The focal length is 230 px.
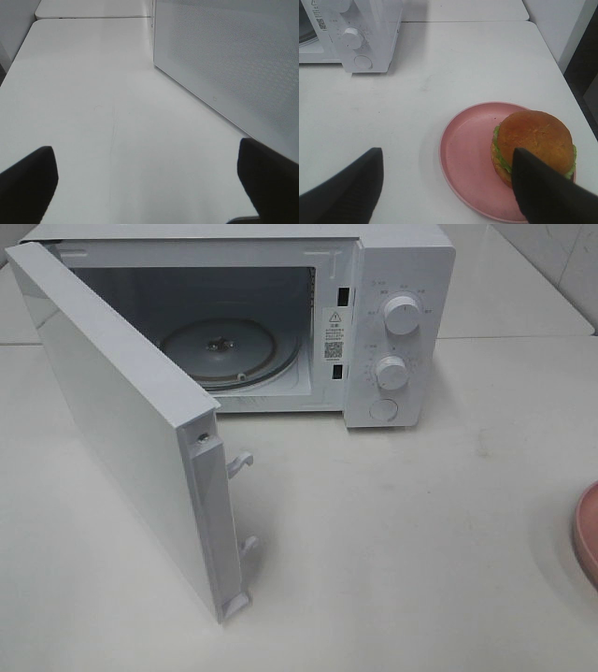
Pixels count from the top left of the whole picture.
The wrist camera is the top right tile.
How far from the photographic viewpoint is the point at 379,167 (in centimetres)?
11.1

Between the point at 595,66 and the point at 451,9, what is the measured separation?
1046 millimetres

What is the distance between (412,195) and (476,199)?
9.5cm

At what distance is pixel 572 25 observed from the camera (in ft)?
1.62

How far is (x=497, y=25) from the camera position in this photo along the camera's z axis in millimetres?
688

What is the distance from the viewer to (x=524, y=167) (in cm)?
10.5

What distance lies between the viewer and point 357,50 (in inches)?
18.71

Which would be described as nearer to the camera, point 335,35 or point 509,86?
point 335,35

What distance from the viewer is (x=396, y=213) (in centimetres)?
33.6

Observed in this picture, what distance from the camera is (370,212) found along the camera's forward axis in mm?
102

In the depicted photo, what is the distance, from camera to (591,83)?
51.62 inches

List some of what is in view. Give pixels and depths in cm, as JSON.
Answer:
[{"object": "burger", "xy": [532, 145], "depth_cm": 29.4}]

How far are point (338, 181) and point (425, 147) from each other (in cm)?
33.1

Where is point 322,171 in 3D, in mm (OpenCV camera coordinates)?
(-203, 112, 381)

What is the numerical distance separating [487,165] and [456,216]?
9.0 cm

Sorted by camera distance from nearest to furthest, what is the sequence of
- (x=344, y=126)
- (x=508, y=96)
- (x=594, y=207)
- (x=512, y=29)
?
(x=594, y=207)
(x=344, y=126)
(x=508, y=96)
(x=512, y=29)

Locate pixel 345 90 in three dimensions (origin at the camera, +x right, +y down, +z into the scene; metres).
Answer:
(-0.221, -0.026, 0.506)

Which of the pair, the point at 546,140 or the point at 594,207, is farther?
the point at 546,140
